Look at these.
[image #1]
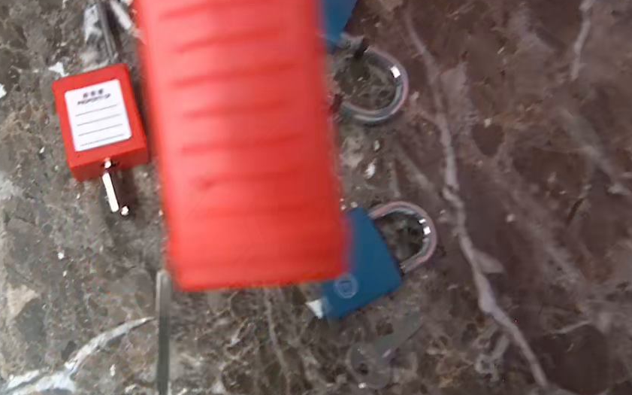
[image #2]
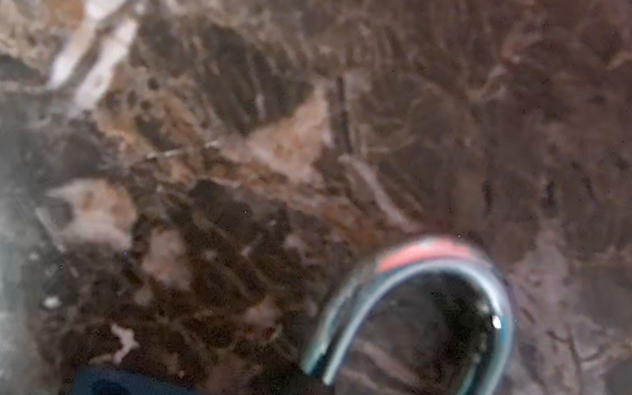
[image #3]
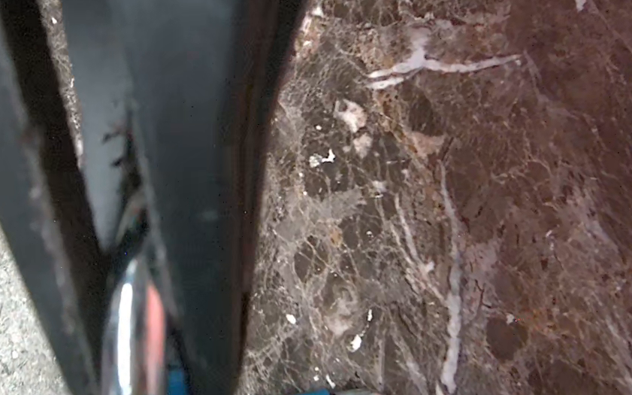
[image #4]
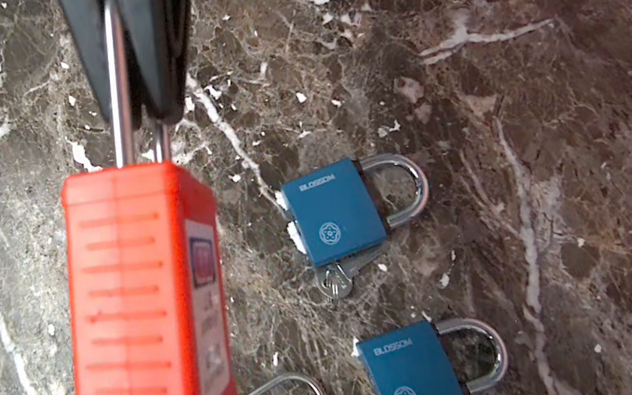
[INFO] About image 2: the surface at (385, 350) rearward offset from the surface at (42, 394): 2.1 cm
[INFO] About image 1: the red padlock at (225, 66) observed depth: 5.5 cm
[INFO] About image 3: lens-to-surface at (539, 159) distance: 27.7 cm
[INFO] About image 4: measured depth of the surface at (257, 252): 28.5 cm
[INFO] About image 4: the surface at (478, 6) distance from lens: 33.5 cm
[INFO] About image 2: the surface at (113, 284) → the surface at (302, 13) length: 5.3 cm
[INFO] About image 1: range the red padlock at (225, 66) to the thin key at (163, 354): 18.8 cm
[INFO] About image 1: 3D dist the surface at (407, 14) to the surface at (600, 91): 10.1 cm
